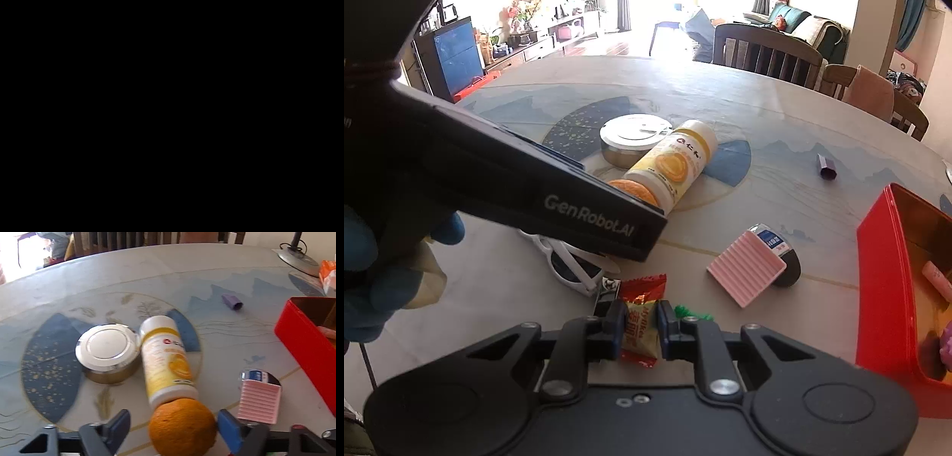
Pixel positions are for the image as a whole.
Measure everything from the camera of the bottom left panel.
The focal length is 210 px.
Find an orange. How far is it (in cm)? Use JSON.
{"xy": [181, 430], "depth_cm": 14.4}
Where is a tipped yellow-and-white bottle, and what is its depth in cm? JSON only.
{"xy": [165, 359], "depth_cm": 19.0}
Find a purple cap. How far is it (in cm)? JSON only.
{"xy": [232, 301], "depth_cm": 32.3}
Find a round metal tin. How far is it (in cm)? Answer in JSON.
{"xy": [107, 351], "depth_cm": 21.6}
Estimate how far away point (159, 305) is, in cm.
31.8
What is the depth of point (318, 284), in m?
0.49
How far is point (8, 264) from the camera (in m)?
2.30
